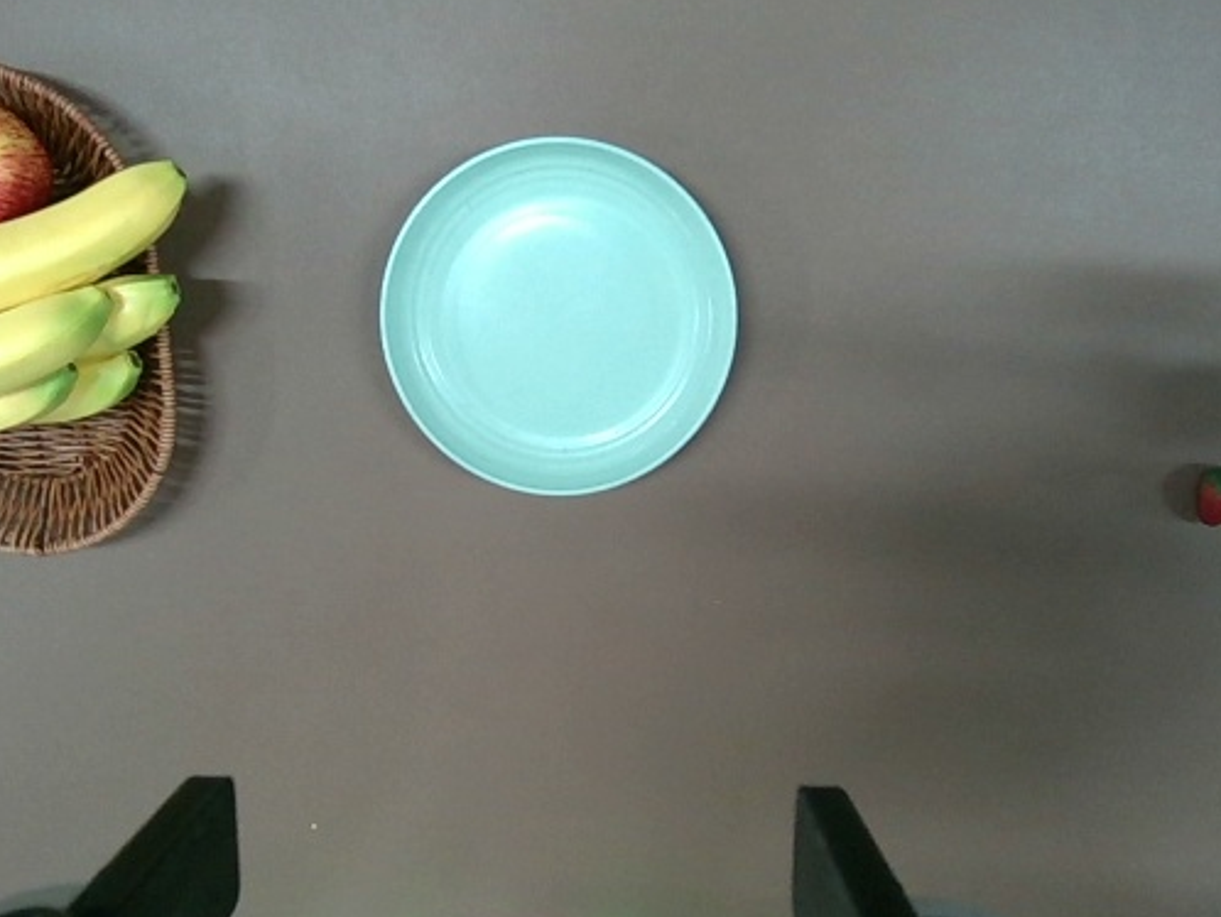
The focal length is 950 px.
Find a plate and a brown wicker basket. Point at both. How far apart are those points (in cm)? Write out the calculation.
Plate: pixel (560, 297), depth ~ 54.5 cm
Brown wicker basket: pixel (38, 489), depth ~ 58.5 cm
Offset across the image ~ 34.3 cm
Depth offset = 58.5 - 54.5 = 4.0 cm
Straight-line distance = sqrt(offset across the image**2 + depth offset**2) = sqrt(34.3**2 + 4.0**2) = 34.5 cm
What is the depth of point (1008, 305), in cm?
54.0
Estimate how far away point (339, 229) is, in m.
0.54
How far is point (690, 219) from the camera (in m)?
0.52
